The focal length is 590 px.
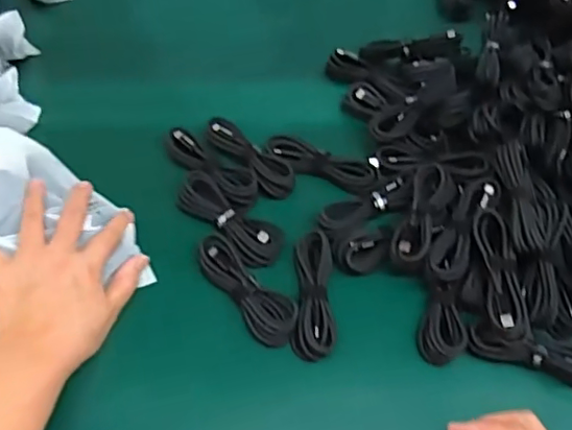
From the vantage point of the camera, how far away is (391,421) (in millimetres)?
465

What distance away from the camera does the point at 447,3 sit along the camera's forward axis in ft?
2.362

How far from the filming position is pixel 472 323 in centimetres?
48.8

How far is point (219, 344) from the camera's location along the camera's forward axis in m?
0.494

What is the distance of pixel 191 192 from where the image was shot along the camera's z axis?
1.778ft

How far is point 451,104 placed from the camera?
1.918ft

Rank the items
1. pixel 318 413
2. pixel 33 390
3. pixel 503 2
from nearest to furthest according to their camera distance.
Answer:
pixel 33 390 → pixel 318 413 → pixel 503 2

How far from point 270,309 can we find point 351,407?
3.93 inches

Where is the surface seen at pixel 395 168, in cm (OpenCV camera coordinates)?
(10.5, -4.5, 57.2)

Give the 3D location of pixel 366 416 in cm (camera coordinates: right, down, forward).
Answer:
(6.3, 15.7, 46.2)

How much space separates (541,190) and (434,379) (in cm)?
20.9

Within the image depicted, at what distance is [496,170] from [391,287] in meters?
0.145

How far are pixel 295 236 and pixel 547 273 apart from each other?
0.712 ft

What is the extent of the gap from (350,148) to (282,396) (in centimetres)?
27.3

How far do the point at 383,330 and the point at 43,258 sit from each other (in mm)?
279

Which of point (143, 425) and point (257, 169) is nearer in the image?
point (143, 425)

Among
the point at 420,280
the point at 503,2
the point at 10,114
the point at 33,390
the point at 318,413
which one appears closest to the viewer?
the point at 33,390

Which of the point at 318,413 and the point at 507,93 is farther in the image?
the point at 507,93

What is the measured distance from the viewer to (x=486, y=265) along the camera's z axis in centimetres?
49.4

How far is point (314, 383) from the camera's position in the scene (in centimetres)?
47.1

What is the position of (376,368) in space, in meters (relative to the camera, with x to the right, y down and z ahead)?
(0.073, 0.124, 0.480)

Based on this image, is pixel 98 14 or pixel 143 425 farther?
pixel 98 14

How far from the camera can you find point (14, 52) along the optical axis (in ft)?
2.075
